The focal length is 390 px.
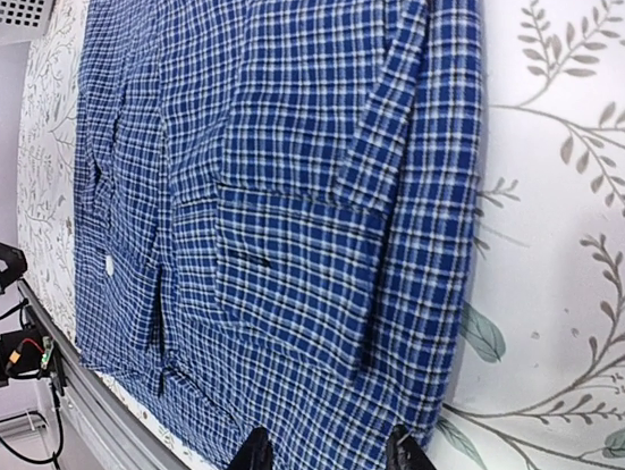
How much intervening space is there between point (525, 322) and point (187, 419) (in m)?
0.184

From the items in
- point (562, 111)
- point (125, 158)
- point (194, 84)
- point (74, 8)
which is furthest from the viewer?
point (74, 8)

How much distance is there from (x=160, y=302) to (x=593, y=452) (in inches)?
8.04

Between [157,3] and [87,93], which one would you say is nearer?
[157,3]

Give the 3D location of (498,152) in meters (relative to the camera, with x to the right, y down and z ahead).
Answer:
(0.051, -0.023, 0.096)

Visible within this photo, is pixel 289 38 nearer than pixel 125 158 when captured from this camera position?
Yes

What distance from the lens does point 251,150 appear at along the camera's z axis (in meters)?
0.129

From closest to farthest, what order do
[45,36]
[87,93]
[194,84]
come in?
[194,84] → [87,93] → [45,36]

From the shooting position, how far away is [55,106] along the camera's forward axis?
13.68 inches

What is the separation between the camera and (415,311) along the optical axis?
101mm

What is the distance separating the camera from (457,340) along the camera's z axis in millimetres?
107

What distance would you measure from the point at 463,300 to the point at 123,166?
179 millimetres

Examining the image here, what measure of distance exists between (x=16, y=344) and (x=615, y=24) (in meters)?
0.632

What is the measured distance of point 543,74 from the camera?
85 mm

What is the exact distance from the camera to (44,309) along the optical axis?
440 millimetres

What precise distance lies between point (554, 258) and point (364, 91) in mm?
72

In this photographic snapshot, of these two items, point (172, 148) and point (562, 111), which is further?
point (172, 148)

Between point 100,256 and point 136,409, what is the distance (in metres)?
0.122

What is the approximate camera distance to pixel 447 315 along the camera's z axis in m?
0.097

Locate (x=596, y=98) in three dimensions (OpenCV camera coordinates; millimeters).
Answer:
(73, -36, 77)

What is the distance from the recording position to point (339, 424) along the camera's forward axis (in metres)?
0.117

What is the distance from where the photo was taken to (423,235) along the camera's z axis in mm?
100

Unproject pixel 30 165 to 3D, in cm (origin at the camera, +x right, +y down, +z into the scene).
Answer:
(-39.9, -10.0, 44.1)
